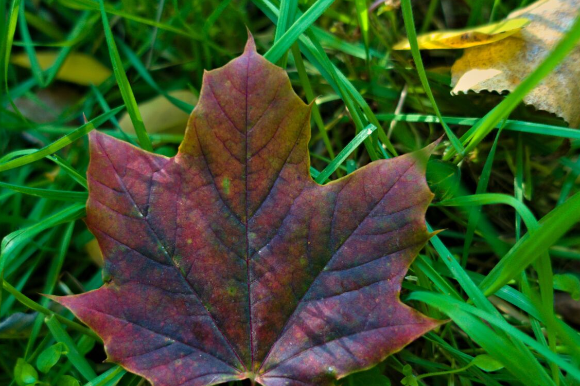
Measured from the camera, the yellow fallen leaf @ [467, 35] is 204 mm away.
